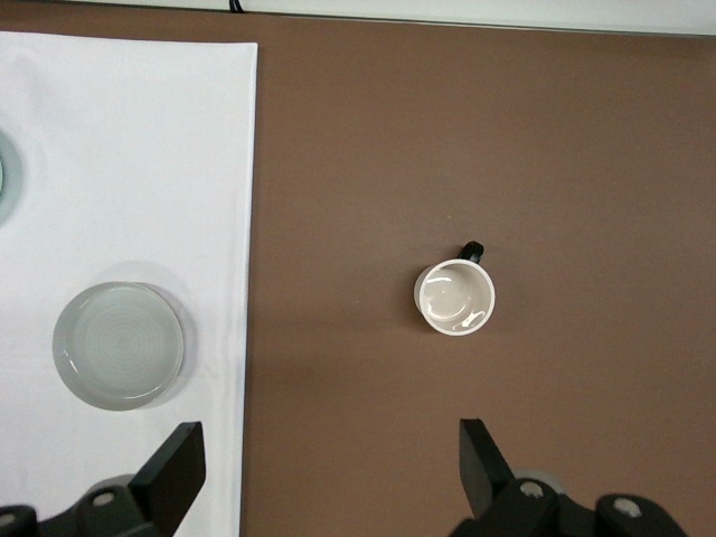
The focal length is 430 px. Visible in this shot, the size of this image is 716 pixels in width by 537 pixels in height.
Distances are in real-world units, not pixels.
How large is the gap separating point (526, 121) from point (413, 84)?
17.2cm

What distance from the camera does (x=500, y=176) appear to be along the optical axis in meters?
0.62

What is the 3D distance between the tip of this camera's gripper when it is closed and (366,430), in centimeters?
49.4

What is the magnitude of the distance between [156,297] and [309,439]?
0.986 ft

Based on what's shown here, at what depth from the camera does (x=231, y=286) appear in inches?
24.46

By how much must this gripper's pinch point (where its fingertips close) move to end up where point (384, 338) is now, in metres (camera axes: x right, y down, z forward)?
(0.045, 0.039, 0.462)

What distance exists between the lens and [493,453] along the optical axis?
0.402 feet

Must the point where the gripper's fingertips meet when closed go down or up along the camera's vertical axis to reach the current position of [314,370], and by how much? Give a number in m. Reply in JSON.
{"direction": "down", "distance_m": 0.086}

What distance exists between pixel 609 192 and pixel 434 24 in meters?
0.35

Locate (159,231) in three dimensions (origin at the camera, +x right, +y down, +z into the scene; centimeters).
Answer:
(-28.9, -5.6, 62.0)

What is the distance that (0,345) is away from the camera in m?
0.62

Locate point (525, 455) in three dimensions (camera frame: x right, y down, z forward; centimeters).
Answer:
(24.0, 27.1, 62.8)

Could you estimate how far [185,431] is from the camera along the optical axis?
0.455 feet

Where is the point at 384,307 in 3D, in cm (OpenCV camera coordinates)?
(3.4, 5.3, 62.6)

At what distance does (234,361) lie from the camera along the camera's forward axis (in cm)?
62.2

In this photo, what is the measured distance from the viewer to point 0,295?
61.9 centimetres

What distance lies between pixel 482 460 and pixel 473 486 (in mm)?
17

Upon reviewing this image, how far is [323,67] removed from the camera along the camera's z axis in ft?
2.03

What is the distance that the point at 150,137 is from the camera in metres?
0.62

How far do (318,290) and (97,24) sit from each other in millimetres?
498

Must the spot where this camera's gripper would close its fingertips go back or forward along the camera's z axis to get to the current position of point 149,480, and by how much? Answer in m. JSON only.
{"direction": "back", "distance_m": 0.051}

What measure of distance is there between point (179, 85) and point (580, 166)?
58.9cm
